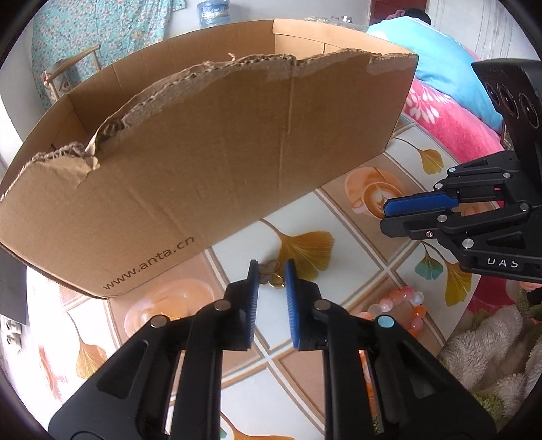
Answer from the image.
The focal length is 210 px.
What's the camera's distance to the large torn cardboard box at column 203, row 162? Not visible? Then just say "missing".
Approx. 8.3 centimetres
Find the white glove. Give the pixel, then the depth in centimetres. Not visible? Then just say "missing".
missing
